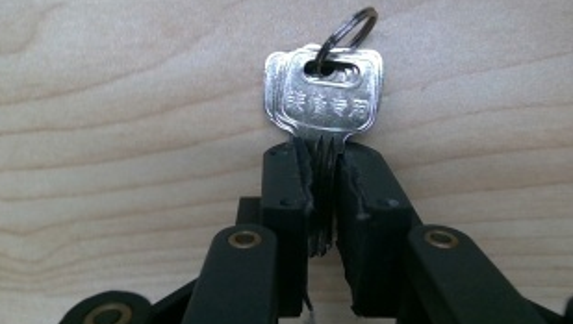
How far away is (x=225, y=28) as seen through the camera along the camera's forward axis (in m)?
0.11

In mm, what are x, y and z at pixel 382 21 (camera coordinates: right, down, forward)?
(26, -38, 107)

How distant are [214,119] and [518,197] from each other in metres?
0.09

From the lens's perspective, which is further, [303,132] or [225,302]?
[303,132]

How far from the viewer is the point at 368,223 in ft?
0.23

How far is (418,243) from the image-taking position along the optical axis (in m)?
0.07

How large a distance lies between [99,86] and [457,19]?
0.329 feet

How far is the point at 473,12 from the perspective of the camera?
106 millimetres

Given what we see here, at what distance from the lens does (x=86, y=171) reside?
11.6 cm

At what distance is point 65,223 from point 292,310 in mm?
79

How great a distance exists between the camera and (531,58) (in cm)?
10.5

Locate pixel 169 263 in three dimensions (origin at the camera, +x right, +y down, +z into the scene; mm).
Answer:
(-34, 29, 117)

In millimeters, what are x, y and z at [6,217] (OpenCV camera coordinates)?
(-83, 17, 119)

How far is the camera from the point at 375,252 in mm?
73

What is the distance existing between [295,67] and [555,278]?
3.58 inches

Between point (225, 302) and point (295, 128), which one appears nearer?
point (225, 302)

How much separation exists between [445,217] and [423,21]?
5.3cm

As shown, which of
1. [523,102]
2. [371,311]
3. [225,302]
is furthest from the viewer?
[523,102]

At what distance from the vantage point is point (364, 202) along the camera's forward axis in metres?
0.07

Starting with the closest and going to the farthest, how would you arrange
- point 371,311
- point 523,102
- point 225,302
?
point 225,302 → point 371,311 → point 523,102

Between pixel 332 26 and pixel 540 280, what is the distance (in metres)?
0.09

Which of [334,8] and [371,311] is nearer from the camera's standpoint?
[371,311]

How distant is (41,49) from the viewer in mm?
115
